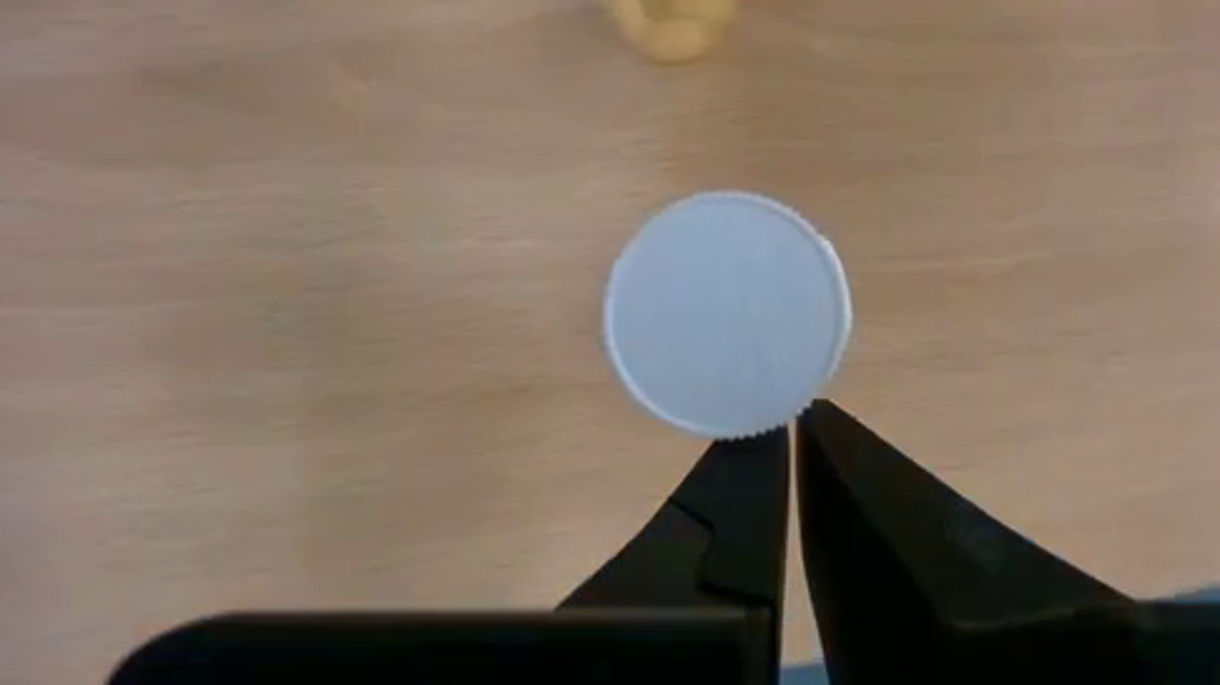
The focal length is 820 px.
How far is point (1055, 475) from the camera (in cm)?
15.5
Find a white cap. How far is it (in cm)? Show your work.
Position in the image: (729, 292)
Edge pixels: (638, 402), (812, 228)
Apparent span = sqrt((812 - 638)^2 + (402 - 228)^2) = 246 px
Real span: about 2.6 cm
Depth = focal length * real span / apparent span = 820 * 2.6 / 246 = 8.7 cm
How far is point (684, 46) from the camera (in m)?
0.141
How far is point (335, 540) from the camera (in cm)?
14.6
